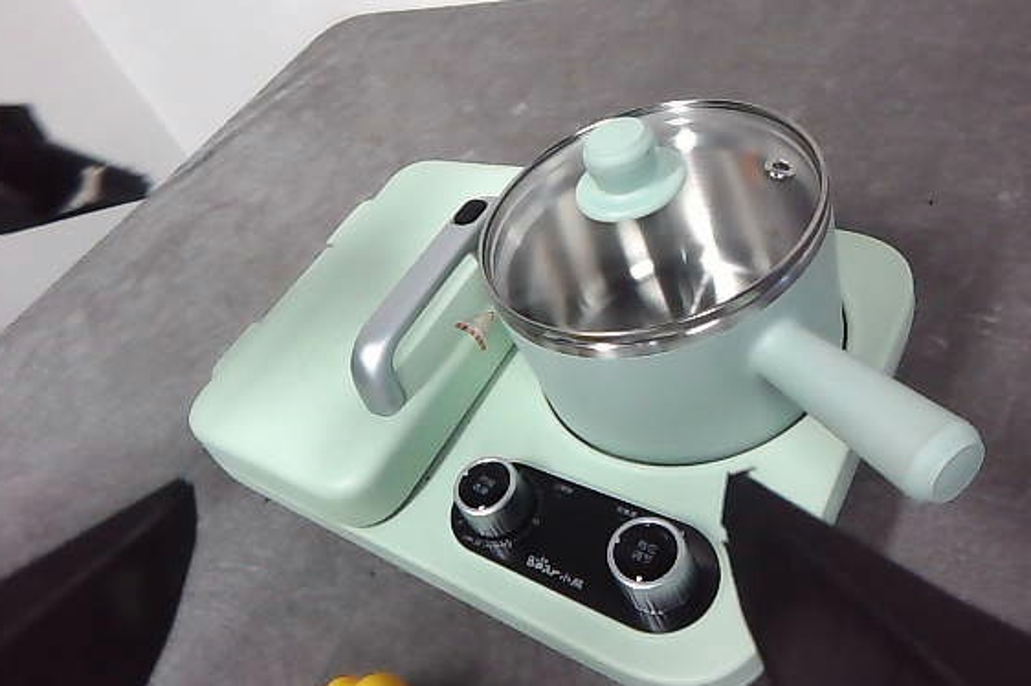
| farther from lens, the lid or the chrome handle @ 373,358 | The chrome handle |
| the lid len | 155 mm |
